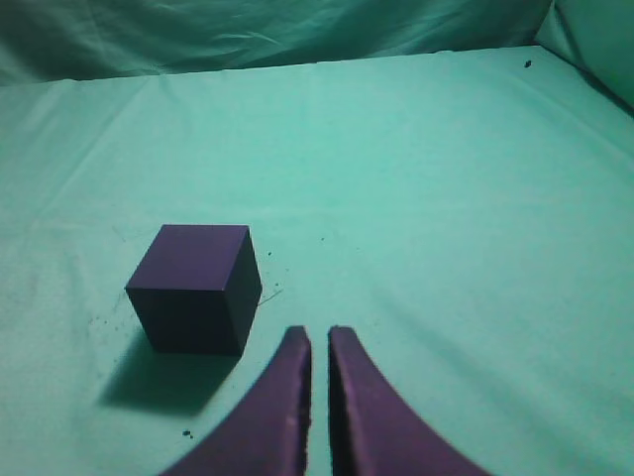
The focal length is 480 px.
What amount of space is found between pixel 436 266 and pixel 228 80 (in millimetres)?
430

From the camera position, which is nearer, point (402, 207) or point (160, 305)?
point (160, 305)

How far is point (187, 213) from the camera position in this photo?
408 millimetres

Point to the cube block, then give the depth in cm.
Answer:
[194,287], 25.6 cm

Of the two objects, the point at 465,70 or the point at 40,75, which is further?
the point at 40,75

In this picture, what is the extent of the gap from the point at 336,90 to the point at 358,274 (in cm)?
32.1

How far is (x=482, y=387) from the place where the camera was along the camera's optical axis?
25.4cm

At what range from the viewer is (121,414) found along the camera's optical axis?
26.2 cm

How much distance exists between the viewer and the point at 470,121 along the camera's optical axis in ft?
1.615

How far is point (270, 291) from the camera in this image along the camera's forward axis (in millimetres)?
326

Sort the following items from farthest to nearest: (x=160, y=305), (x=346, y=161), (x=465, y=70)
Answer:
(x=465, y=70) > (x=346, y=161) > (x=160, y=305)

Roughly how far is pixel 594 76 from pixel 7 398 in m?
0.620

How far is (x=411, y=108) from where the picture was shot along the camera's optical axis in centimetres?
52.9

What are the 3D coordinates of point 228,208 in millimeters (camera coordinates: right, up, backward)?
(-77, 10, -409)

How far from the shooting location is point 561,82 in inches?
21.65

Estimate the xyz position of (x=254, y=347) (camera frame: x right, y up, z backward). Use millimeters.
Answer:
(-39, -76, -290)

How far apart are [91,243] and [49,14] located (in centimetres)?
47.3

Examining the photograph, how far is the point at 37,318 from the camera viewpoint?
326mm
